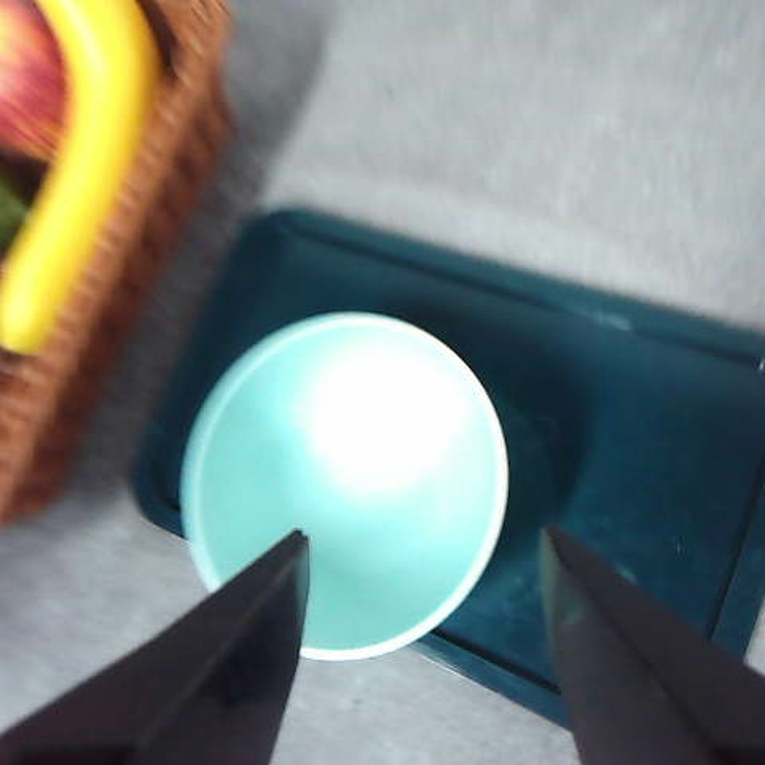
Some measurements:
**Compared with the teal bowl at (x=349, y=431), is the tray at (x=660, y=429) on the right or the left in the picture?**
right

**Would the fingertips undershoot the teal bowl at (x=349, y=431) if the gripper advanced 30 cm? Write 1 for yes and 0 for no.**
0

